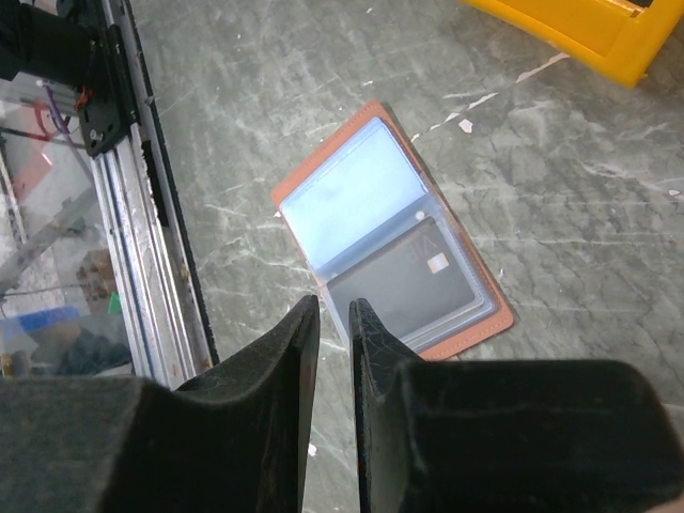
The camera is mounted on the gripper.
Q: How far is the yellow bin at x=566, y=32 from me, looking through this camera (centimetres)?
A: 18.0cm
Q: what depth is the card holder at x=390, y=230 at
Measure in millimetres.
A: 256mm
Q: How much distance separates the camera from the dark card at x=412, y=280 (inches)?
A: 9.7in
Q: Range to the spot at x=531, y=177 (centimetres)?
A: 22.2cm
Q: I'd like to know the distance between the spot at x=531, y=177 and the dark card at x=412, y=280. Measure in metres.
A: 0.086m
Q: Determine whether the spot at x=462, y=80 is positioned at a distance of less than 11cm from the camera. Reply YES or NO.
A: NO
